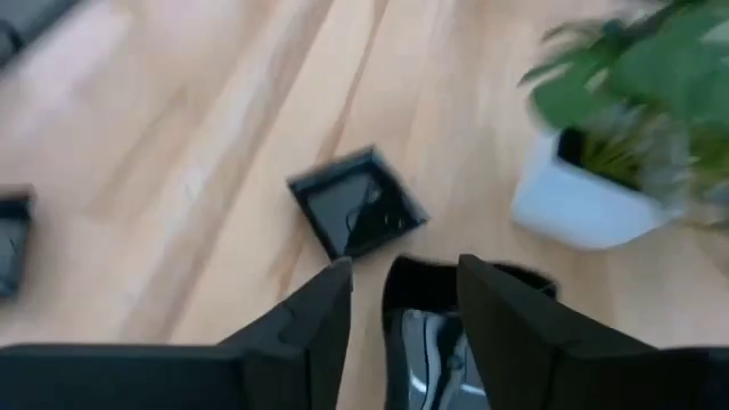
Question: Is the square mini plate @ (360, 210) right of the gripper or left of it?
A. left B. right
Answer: A. left

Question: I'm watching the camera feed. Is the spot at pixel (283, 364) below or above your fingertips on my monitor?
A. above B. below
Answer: B. below

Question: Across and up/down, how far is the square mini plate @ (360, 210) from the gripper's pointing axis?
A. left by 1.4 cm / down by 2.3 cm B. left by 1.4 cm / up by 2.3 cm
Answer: A. left by 1.4 cm / down by 2.3 cm

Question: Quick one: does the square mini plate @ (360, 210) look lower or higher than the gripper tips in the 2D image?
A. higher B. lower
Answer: A. higher

